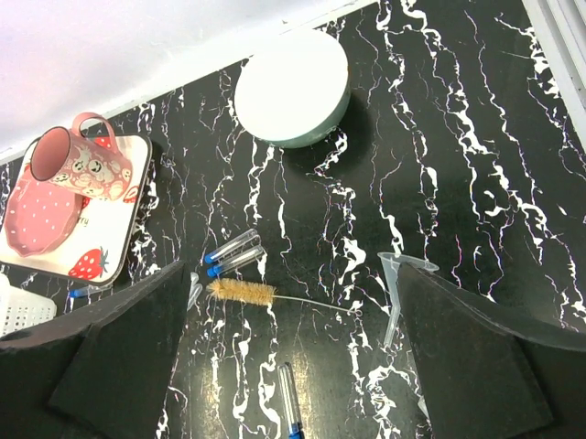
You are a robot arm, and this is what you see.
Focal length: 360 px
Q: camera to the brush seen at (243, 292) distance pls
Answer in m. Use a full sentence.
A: Looking through the camera, the brush seen at (243, 292) is about 0.465 meters away.
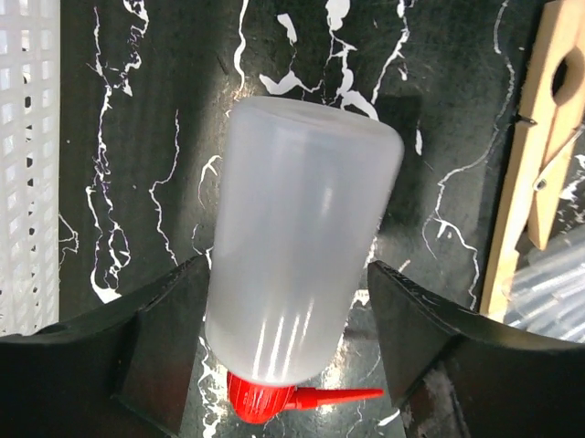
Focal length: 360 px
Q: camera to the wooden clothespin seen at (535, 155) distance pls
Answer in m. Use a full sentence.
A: Looking through the camera, the wooden clothespin seen at (535, 155) is about 0.132 meters away.
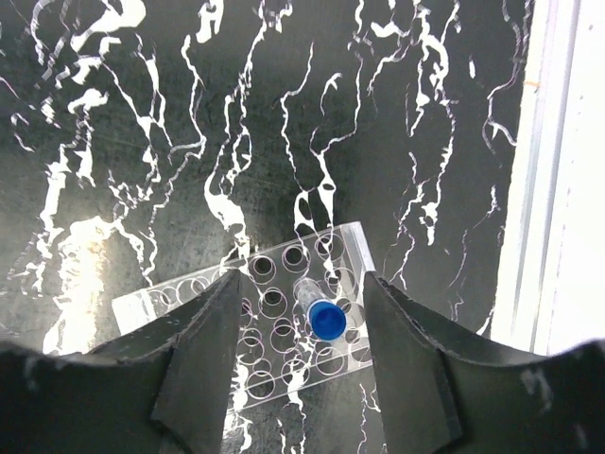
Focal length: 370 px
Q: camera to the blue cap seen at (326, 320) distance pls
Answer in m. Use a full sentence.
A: Looking through the camera, the blue cap seen at (326, 320) is about 0.141 meters away.
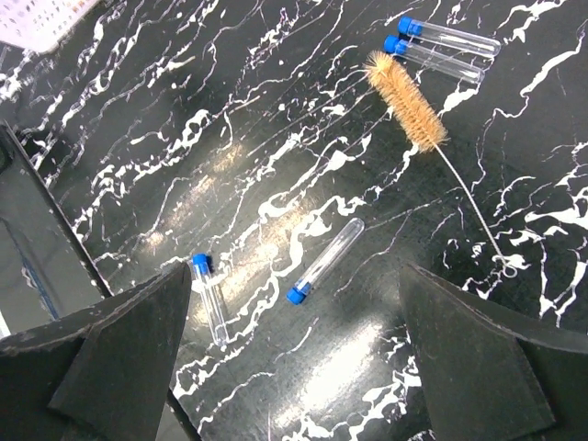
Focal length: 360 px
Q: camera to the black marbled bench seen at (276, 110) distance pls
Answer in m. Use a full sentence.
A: Looking through the camera, the black marbled bench seen at (276, 110) is about 0.347 meters away.
